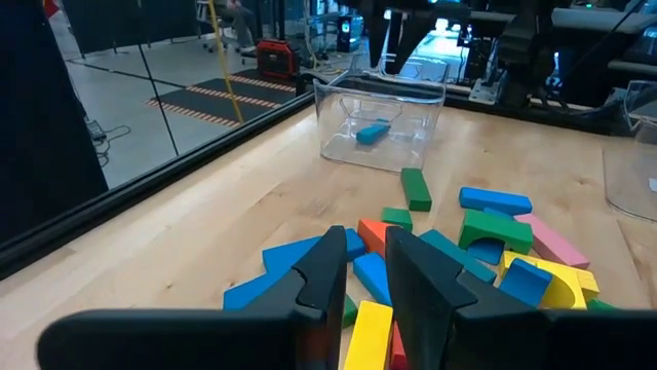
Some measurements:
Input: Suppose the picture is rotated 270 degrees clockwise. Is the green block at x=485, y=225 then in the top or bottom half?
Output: top
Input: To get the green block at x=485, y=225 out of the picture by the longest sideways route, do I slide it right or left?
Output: left
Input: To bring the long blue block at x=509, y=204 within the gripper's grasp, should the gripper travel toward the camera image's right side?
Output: yes
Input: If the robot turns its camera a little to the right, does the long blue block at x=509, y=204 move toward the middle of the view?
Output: yes
